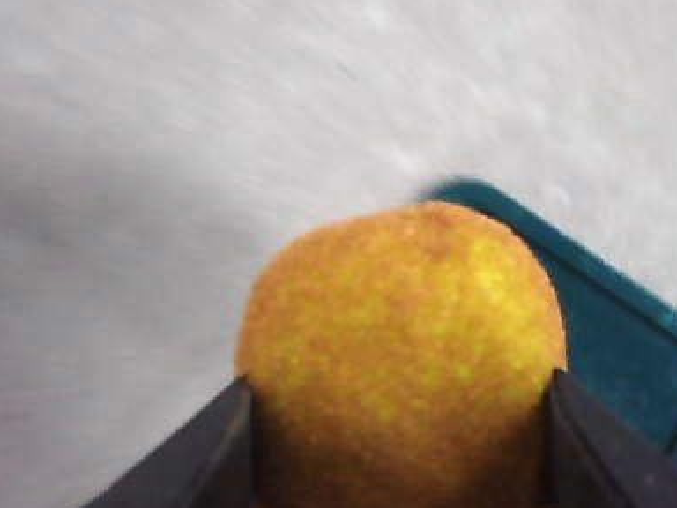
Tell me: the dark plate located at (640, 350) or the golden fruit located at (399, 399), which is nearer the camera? The golden fruit, by the look of it.
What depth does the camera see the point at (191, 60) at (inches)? The depth is 16.6 in.
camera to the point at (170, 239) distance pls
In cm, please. Its depth is about 38.5 cm.
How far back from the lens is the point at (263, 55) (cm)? I'd estimate 42.6 cm.
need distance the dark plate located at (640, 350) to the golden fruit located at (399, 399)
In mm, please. roughly 297 mm
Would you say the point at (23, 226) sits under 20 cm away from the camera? no
